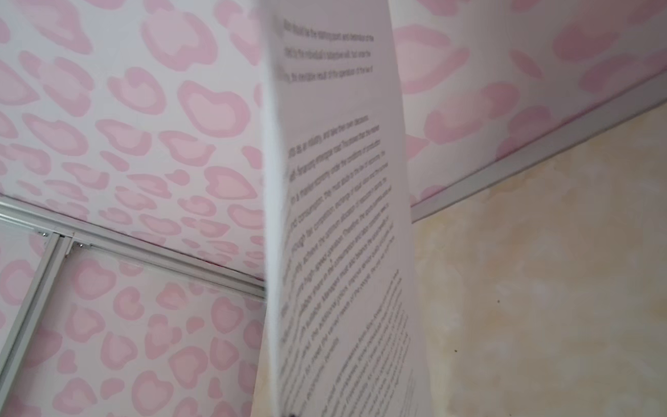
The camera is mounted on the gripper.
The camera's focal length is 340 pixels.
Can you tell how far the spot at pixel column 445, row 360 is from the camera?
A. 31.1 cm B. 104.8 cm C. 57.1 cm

A. 31.1 cm

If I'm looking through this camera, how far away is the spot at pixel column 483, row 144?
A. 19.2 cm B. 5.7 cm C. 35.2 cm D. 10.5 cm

C. 35.2 cm

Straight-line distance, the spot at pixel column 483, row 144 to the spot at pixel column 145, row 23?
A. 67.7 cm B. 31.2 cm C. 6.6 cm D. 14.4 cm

B. 31.2 cm

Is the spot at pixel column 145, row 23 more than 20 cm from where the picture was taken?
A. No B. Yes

B. Yes

